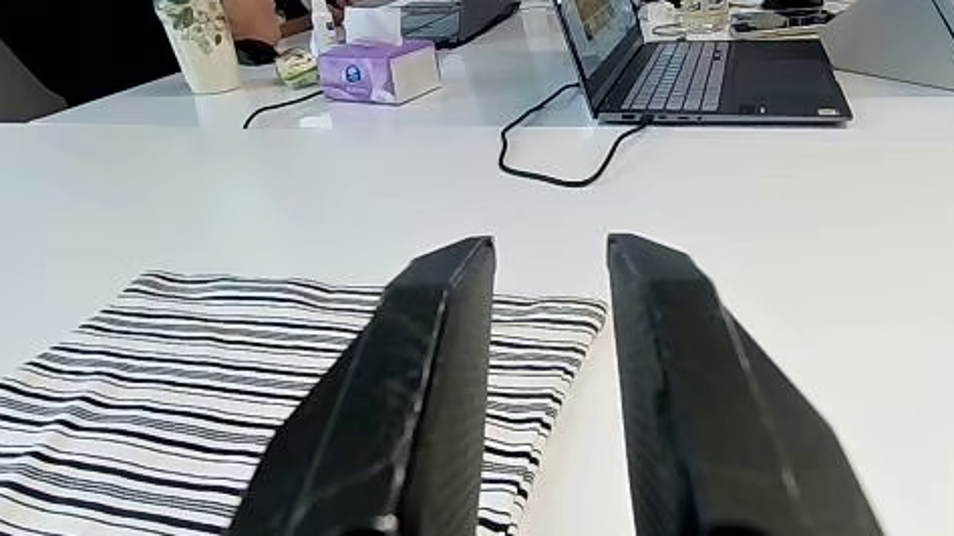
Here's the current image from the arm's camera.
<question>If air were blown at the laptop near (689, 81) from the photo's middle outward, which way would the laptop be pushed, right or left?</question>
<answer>Right</answer>
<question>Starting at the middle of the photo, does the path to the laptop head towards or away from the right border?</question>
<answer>Towards</answer>
